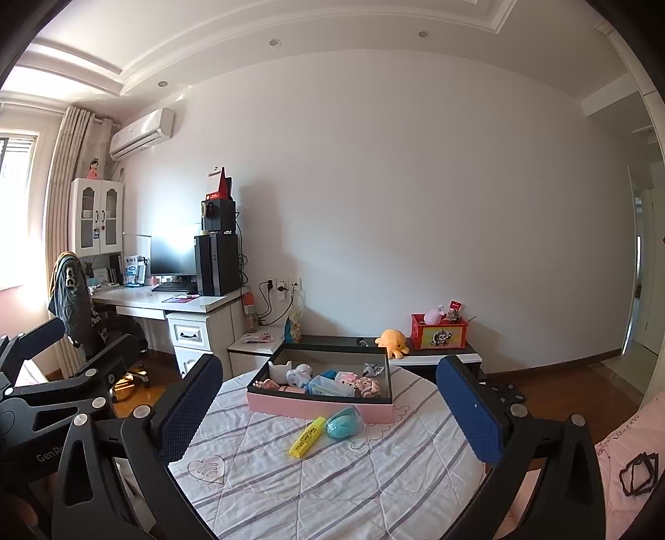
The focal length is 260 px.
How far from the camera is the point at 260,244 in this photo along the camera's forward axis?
5.547ft

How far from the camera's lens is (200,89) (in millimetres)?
1580

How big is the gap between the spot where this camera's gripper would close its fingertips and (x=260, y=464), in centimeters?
32.6

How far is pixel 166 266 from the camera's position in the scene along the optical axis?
5.417 ft

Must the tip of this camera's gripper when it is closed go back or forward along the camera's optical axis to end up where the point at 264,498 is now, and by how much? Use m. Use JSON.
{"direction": "forward", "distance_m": 0.121}

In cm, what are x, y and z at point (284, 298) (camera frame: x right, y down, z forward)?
(-28.7, 9.1, 170.0)

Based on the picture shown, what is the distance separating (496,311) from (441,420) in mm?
1493

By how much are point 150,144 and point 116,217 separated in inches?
30.47

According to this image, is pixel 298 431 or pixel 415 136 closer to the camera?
pixel 298 431

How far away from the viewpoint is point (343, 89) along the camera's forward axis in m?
1.455

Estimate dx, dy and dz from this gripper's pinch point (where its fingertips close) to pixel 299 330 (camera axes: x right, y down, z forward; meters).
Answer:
(-0.186, 0.263, 1.502)

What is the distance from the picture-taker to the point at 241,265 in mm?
1725

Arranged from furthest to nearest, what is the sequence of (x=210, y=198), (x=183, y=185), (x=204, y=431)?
(x=183, y=185), (x=210, y=198), (x=204, y=431)

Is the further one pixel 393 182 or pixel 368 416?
pixel 393 182

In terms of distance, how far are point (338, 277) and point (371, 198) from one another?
0.555 meters

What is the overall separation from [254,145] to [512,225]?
1.923m

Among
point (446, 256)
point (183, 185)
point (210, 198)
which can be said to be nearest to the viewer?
point (210, 198)

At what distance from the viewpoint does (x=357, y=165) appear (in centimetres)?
153.4

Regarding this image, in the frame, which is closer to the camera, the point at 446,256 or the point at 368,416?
the point at 368,416

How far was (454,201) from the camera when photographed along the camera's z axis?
4.844 feet

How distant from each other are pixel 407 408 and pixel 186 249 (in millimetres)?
1707

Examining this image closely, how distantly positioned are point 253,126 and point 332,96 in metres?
0.617

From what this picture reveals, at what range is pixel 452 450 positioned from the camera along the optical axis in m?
0.320

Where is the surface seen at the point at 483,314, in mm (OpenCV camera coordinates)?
(1093, 211, 1547)

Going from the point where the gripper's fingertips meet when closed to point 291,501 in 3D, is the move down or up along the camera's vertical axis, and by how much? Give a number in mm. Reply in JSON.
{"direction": "down", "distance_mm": 255}

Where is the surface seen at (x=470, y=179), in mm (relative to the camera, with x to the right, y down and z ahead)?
(963, -709, 1435)

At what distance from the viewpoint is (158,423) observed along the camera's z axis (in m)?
0.059
